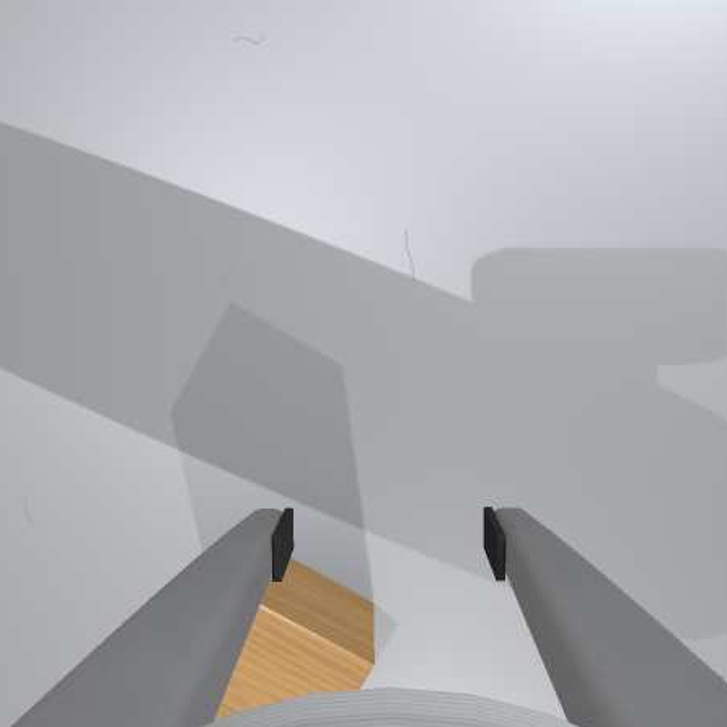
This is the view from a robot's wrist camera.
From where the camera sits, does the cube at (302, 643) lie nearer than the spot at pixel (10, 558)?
yes
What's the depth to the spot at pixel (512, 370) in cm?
Depth: 29.2 cm.
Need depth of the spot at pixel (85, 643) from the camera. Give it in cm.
31.0 cm.
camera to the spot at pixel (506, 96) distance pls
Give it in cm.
Looks like 27.7 cm.
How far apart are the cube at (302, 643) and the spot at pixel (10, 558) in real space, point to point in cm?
Somewhere around 14.5 cm.
